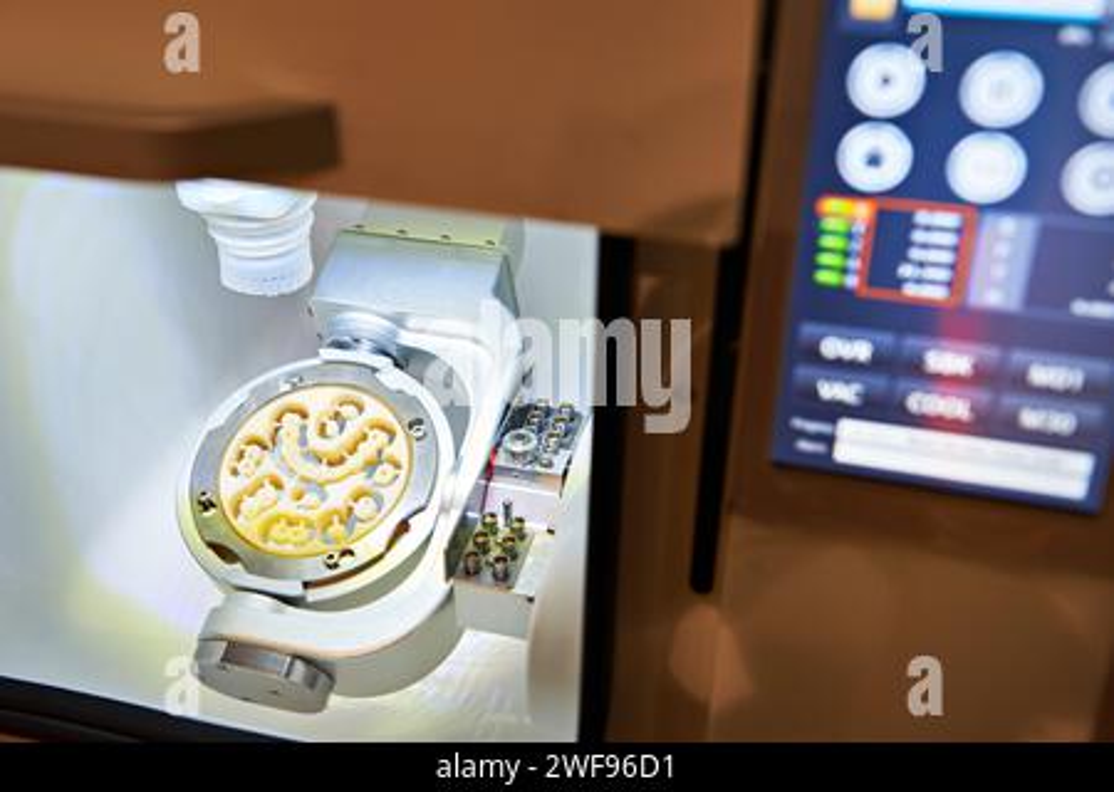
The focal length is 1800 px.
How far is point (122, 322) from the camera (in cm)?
92.7
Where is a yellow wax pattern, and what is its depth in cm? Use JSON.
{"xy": [315, 471], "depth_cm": 82.8}
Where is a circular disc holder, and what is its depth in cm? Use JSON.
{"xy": [313, 476], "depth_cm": 82.7}
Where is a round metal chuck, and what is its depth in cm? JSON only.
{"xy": [263, 676], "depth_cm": 76.4}
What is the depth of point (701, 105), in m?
0.557
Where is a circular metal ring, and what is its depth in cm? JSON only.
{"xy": [342, 555], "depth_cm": 80.0}
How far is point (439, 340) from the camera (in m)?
0.857
